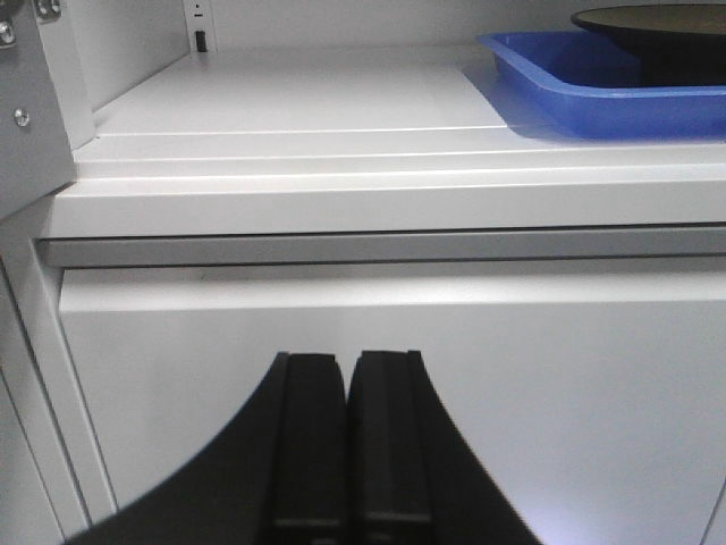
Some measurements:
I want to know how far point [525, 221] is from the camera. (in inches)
11.2 inches
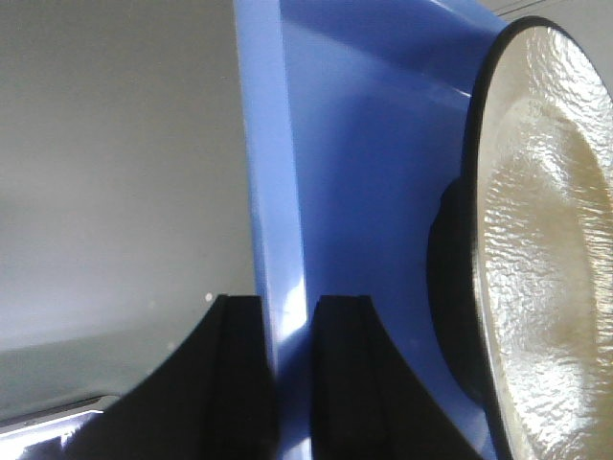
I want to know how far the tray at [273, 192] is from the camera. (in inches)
4.9 inches
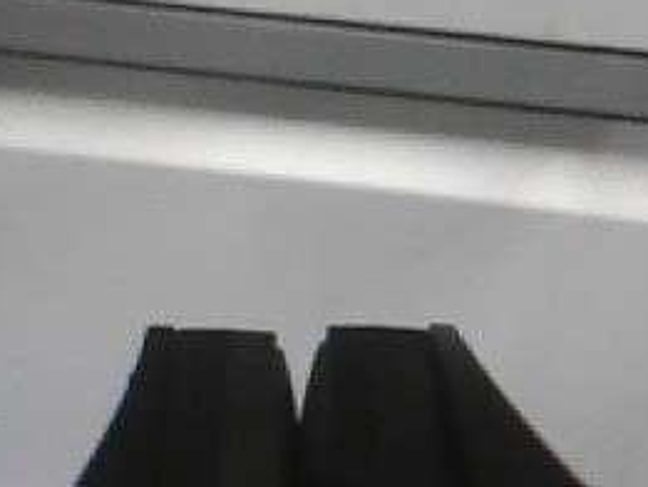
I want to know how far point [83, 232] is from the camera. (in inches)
12.6 inches
